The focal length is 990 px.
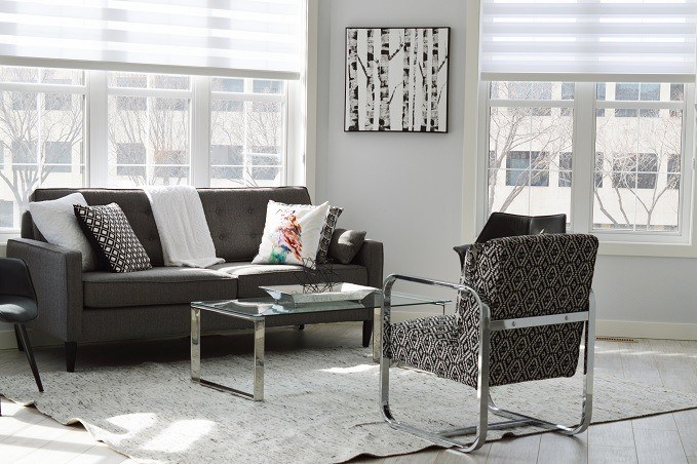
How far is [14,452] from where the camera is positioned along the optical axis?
362 centimetres

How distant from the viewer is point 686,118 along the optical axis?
6.46 m

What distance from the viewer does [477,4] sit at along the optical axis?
6441 millimetres

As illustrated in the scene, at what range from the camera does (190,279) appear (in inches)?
207

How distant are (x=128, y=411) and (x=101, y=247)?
1319 millimetres

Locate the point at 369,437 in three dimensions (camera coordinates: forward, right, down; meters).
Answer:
(3.88, 0.08, 0.81)

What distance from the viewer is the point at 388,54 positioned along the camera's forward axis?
654 cm

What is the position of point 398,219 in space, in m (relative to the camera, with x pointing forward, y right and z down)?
(6.63, 0.34, -0.09)

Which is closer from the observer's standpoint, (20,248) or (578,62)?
(20,248)

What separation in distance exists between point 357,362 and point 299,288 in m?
0.65

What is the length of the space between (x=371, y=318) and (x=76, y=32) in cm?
248

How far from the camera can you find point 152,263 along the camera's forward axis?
19.0ft

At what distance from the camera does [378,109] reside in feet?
21.6

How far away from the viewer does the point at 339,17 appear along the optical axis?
21.6 ft

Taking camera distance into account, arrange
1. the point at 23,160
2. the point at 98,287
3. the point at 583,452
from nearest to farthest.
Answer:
the point at 583,452 < the point at 98,287 < the point at 23,160

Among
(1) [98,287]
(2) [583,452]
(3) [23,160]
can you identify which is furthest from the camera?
(3) [23,160]

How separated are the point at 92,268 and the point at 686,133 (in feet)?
12.6

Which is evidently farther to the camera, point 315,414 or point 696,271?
point 696,271

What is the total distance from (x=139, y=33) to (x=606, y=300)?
3456 mm

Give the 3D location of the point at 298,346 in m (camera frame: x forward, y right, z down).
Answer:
(5.86, -0.30, 0.68)

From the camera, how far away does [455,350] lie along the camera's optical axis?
147 inches

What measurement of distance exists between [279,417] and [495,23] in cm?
342
